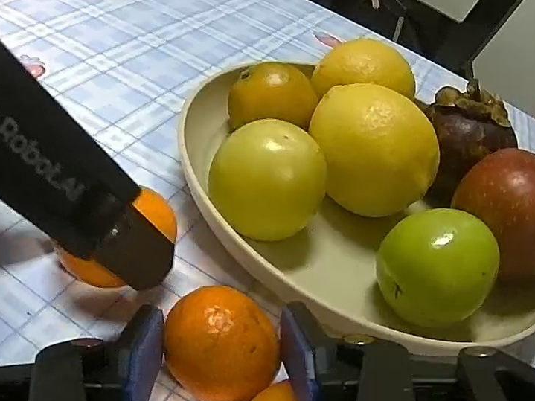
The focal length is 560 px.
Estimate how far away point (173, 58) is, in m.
0.322
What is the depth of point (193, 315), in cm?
13.4
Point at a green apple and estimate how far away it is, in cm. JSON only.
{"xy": [439, 259], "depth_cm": 17.0}
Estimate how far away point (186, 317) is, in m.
0.134
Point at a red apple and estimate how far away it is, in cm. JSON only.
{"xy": [513, 191], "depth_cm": 19.0}
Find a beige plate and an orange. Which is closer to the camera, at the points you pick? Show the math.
Beige plate: at (324, 268), depth ≈ 20.7 cm
Orange: at (220, 342), depth ≈ 12.9 cm
Compare the depths: 12.9 < 20.7
Closer to the camera: orange
